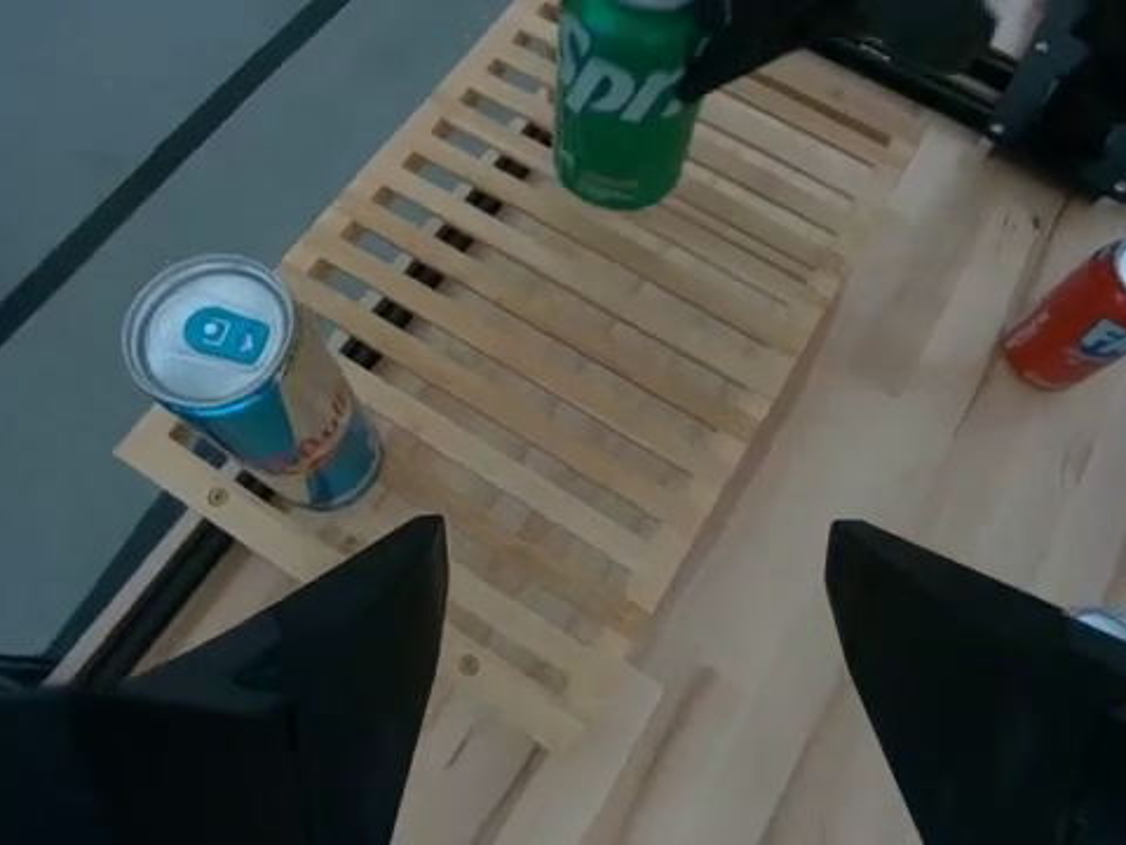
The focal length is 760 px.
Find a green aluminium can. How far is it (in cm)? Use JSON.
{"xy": [632, 38], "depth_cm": 28.4}
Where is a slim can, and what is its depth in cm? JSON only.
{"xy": [224, 343], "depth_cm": 22.8}
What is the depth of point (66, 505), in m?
1.323
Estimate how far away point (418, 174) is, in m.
0.433
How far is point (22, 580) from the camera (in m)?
1.277
